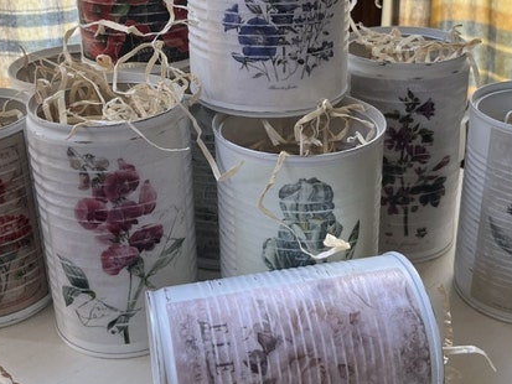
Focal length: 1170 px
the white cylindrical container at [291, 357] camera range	47.0 centimeters
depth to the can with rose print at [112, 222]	51.2 centimeters
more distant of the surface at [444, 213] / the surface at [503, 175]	the surface at [444, 213]
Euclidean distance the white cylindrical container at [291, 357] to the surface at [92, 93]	16.7 centimeters
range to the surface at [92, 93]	55.6 centimeters
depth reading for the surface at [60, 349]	54.9 centimeters
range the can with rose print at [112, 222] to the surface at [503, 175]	17.9 centimeters
